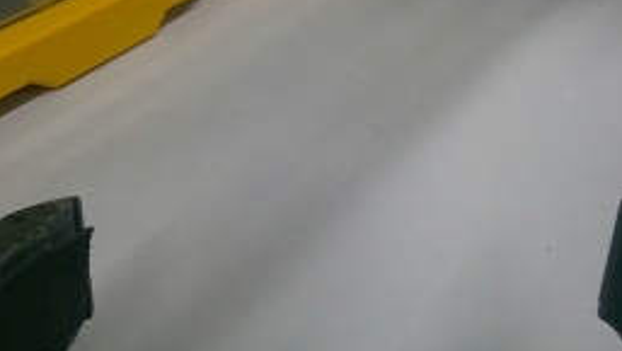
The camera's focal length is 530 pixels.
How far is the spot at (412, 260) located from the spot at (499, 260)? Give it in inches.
Looks like 1.0 in.
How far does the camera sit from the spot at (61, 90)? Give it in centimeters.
Around 20.4 cm.
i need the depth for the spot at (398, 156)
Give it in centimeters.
About 18.7 cm.
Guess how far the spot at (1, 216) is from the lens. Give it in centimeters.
Approximately 16.4 cm.
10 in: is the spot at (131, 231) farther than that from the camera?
No.
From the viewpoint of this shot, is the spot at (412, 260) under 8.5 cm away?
No.
